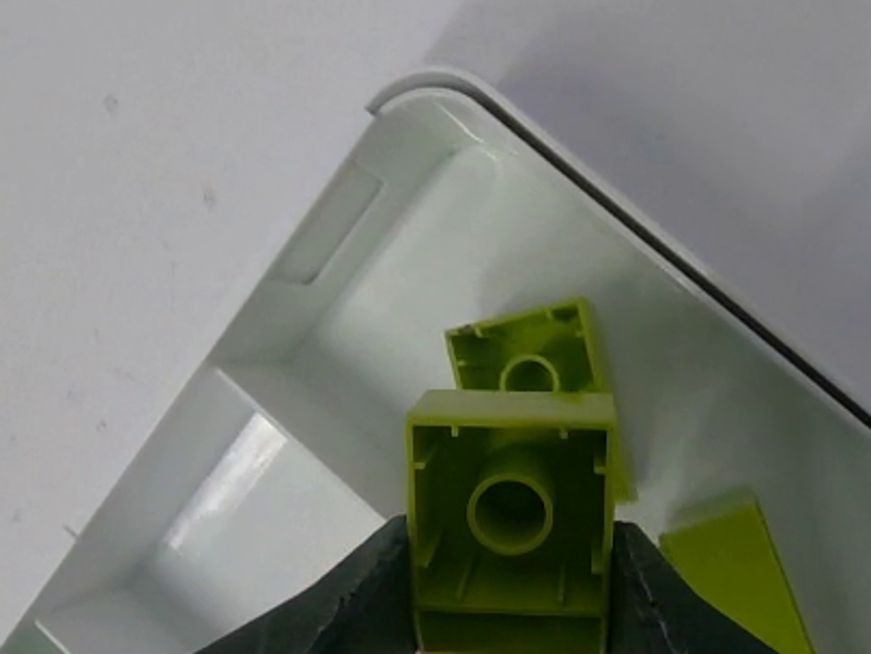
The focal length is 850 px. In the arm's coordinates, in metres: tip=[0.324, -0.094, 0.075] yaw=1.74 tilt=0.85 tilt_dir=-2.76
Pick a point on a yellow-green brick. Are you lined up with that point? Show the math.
Yellow-green brick: at (510, 506)
Spot straight below the gripper: (514, 541)
Gap right in the picture ≈ 0.001 m
Gap up in the picture ≈ 0.007 m
Picture right, in the arm's axes = (cos(yaw), sin(yaw)) = (cos(1.74), sin(1.74)) = (-0.168, 0.986)
Picture up, in the arm's axes = (-sin(yaw), cos(yaw)) = (-0.986, -0.168)
Move = gap right · picture right + gap up · picture up = 0.001 · (-0.168, 0.986) + 0.007 · (-0.986, -0.168) = (-0.007, 0.000) m
Target = tip + move = (0.324, -0.094) + (-0.007, 0.000) = (0.317, -0.094) m
Distance to move = √((-0.007)² + 0.000²) = 0.007 m
Lined up (within 0.02 m)? 0.007 < 0.02, so yes
